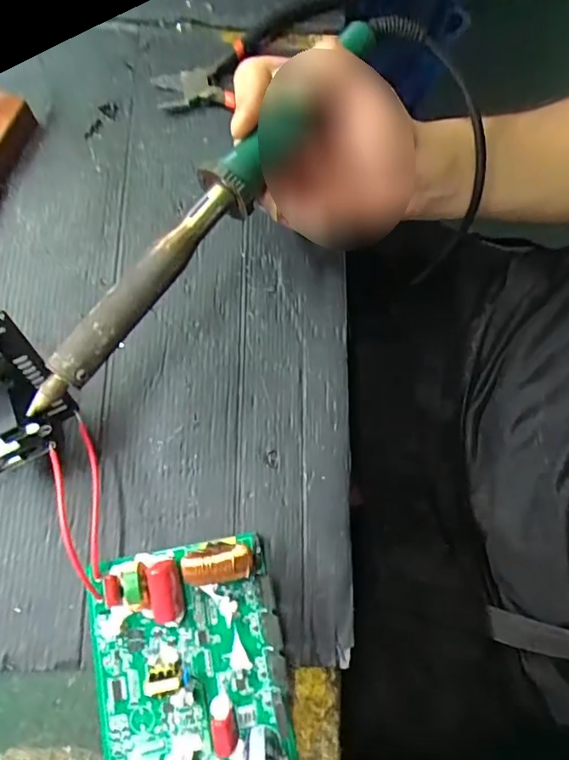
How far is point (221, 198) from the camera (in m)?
0.253
